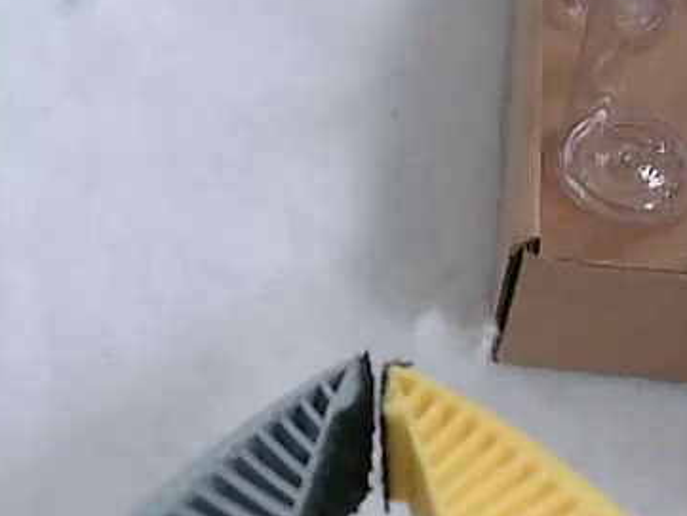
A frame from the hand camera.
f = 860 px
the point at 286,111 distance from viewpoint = 299 millimetres
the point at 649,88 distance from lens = 274 millimetres
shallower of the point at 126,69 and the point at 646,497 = The point at 646,497
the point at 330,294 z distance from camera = 265 millimetres
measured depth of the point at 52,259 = 275 millimetres
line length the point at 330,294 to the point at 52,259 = 85 millimetres
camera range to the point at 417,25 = 315 millimetres
